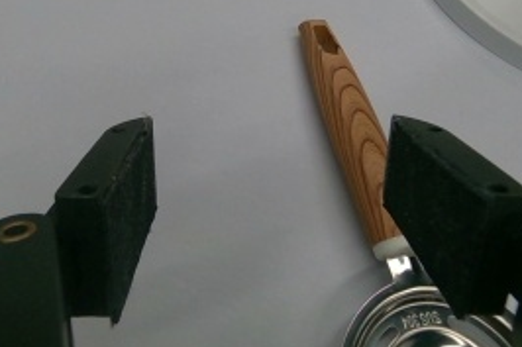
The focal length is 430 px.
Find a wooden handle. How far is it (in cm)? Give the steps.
Position in the image: (354, 126)
Edge pixels: (329, 137), (377, 120)
Size in pixels = √((377 - 329)² + (137 - 120)²) = 51 px
Real size ≈ 2.1 cm
Depth = focal length × real size / size in pixels = 430 × 2.1 / 51 = 17.7 cm
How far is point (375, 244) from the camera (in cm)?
14.9
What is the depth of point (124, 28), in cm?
21.5
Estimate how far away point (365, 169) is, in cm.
16.1
